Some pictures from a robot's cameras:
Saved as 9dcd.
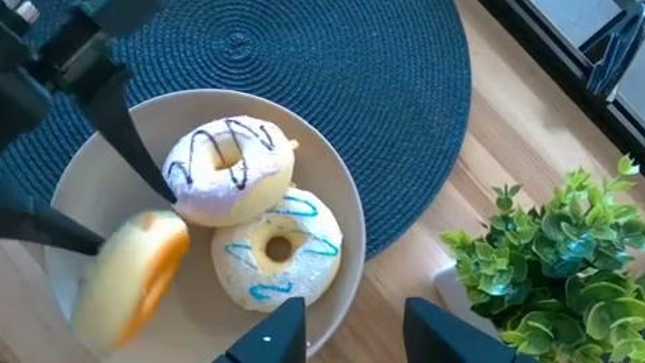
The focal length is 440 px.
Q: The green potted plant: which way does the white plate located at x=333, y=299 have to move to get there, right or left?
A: Right.
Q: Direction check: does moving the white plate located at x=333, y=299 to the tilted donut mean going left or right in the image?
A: Left.
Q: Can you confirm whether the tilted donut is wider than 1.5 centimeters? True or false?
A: True.
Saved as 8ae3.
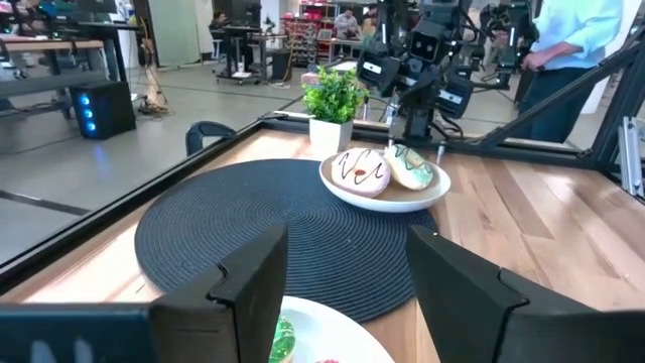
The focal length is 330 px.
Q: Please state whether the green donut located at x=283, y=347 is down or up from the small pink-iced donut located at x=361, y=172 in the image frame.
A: Down.
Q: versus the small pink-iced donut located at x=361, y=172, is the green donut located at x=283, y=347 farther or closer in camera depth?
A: Closer.
